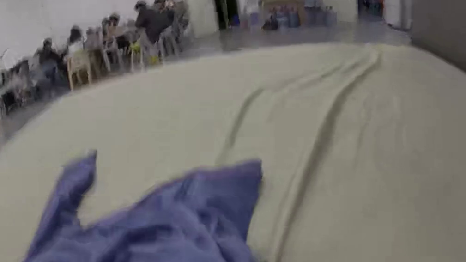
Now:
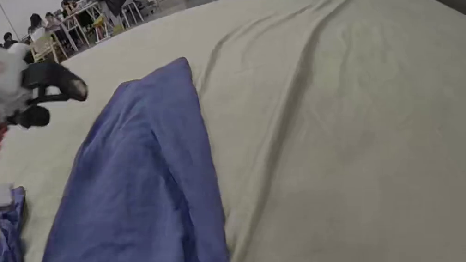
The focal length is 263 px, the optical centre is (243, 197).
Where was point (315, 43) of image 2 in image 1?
[338, 110]
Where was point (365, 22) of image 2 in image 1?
[387, 91]
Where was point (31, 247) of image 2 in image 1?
moved
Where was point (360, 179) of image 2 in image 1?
[362, 248]
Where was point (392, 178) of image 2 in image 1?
[390, 249]
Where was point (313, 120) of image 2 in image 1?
[327, 189]
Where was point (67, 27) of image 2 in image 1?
[104, 47]
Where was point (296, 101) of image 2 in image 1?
[315, 169]
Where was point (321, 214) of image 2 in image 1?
out of view
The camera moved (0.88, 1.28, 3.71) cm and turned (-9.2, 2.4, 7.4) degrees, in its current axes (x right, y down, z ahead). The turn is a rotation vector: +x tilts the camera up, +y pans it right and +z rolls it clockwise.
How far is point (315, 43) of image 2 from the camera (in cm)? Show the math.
Same point in image 1: (338, 110)
Lens distortion: too large to triangulate
Depth ≈ 42.2 cm
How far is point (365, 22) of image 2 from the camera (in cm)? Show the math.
Same point in image 1: (387, 91)
Lens distortion: too large to triangulate
Depth ≈ 46.9 cm
